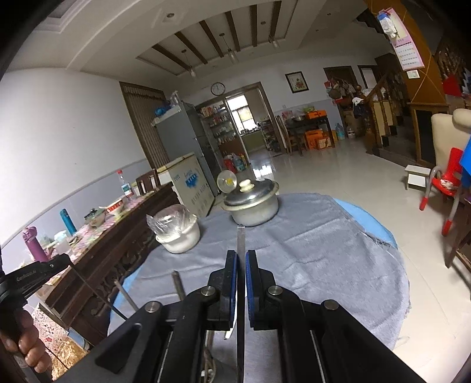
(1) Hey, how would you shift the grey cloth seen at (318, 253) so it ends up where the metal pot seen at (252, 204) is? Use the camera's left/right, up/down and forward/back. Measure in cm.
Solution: 15.1 left, 12.5 up, 17.6 forward
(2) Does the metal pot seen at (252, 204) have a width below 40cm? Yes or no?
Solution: Yes.
